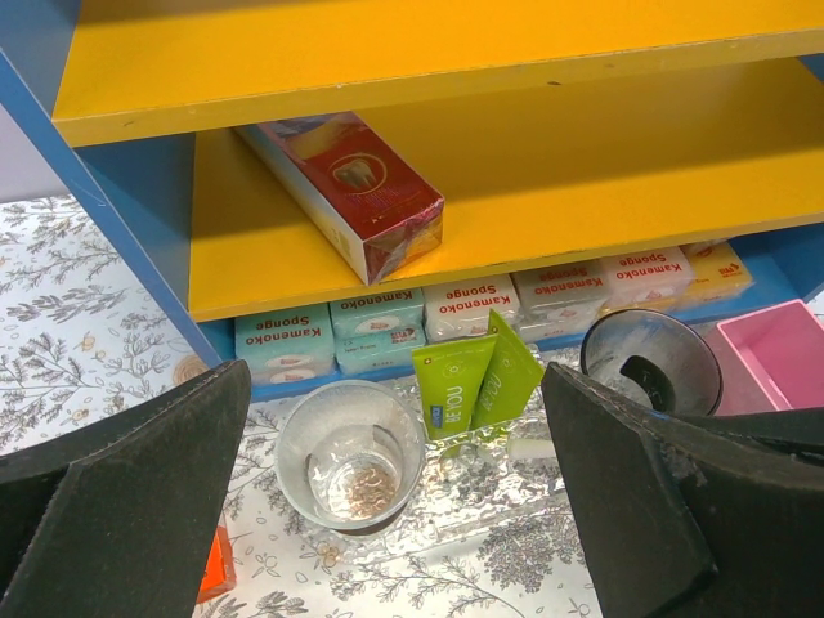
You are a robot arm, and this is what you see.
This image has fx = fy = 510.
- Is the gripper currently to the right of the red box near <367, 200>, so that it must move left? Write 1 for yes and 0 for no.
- 1
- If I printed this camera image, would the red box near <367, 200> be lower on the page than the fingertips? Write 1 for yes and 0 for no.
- 0.
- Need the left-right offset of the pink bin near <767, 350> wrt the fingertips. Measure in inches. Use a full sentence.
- For the fingers to line up with the pink bin, the hand should shift 11.8 in to the right.
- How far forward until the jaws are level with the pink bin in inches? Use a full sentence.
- Only counting the approach direction, the pink bin is forward of the fingertip plane by 6.2 in.
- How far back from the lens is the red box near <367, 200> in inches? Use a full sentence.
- Seen from the camera, the red box near <367, 200> lies at a depth of 11.0 in.
